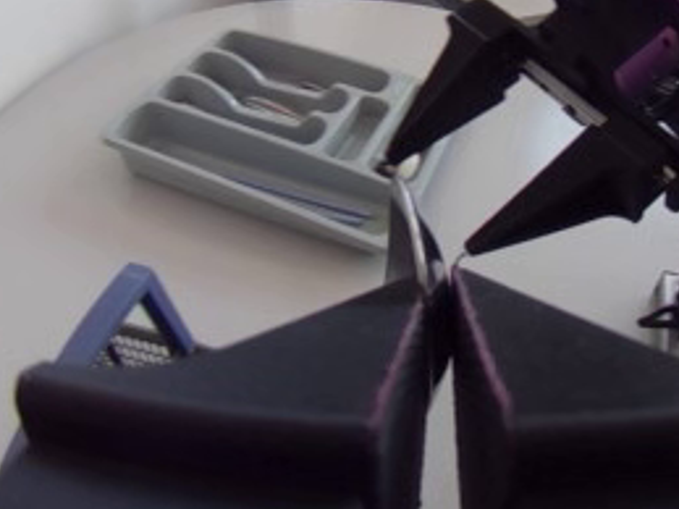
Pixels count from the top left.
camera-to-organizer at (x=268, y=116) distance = 0.712 m
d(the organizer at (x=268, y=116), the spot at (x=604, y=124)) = 0.530 m
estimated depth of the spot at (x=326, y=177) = 0.641 m
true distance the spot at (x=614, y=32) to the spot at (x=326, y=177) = 0.441 m
